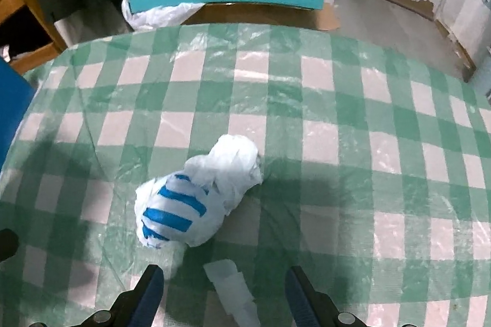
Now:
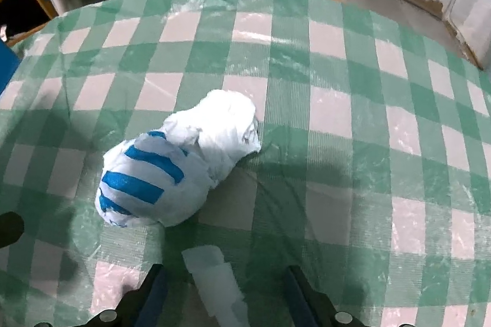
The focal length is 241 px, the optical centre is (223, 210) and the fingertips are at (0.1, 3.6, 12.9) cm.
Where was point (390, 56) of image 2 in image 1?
[375, 83]
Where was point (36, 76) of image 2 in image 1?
[56, 110]
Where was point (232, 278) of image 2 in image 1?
[244, 284]
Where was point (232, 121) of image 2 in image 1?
[240, 162]
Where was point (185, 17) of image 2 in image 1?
[192, 57]
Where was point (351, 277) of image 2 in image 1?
[339, 280]
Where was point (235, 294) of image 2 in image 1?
[246, 297]
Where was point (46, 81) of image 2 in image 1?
[66, 115]
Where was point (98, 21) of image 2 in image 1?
[109, 56]
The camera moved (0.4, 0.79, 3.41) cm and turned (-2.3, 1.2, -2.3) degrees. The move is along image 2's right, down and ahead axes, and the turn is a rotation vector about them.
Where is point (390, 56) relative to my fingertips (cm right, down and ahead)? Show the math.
Same point in image 1: (375, 83)
Lens distortion: too large to triangulate
Estimated depth ≈ 13.3 cm
Right of the camera ≈ 14.0 cm
Down from the camera ≈ -12.8 cm
Offset = (right, down, depth) − fingertips = (14.0, -12.8, 13.3) − (0.1, 3.6, 12.9) = (13.9, -16.4, 0.4) cm
If I closed now, would that point be between the fingertips? no
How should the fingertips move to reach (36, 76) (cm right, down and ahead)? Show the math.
Same point in image 1: (56, 110)
Lens distortion: too large to triangulate
Estimated depth ≈ 15.6 cm
Right of the camera ≈ -18.5 cm
Down from the camera ≈ -13.3 cm
Offset = (right, down, depth) − fingertips = (-18.5, -13.3, 15.6) − (0.1, 3.6, 12.9) = (-18.6, -16.9, 2.7) cm
If I closed now, would that point be between the fingertips? no
